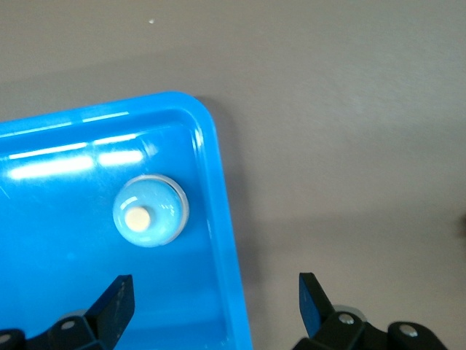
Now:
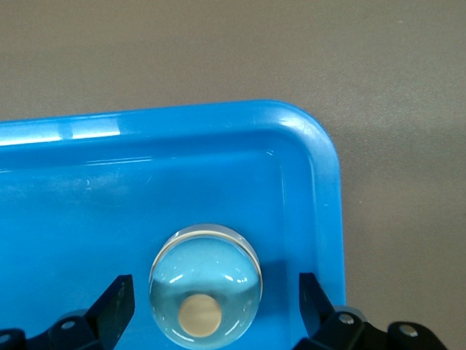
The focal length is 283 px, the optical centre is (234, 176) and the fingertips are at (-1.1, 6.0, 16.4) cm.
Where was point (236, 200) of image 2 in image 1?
[169, 158]
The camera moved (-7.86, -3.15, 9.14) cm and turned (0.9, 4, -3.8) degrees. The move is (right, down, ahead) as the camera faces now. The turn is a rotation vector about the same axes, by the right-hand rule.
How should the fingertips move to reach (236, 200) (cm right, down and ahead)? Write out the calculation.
In image 1: (169, 158)
Lens distortion: small
Without the rotation = (169, 158) rotated by (-0.9, -4, 3.8) degrees = (149, 157)
Parallax in x = 149 - 236 = -87 px
Pixels from centre = 149 - 234 = -85 px
Depth = (focal length × move right - pixels from centre × move ahead) / parallax = (283 × (-7.86) - (-85) × 9.14) / (-87) = (-2224.38 - (-776.9)) / (-87) = -1447.48 / (-87) = 16.6 cm
Right of the camera = (x - centre x) × depth / focal length = (236 - 234) × 16.6 / 283 = 0.1 cm
Down from the camera = (y - centre y) × depth / focal length = (200 - 176) × 16.6 / 283 = 1.4 cm
From the fingertips = (right, down, depth) - fingertips = (0.1, 1.4, 16.6) - (-1.1, 6.0, 16.4) = (1.2, -4.6, 0.2) cm
Is that point where the fingertips would close? no
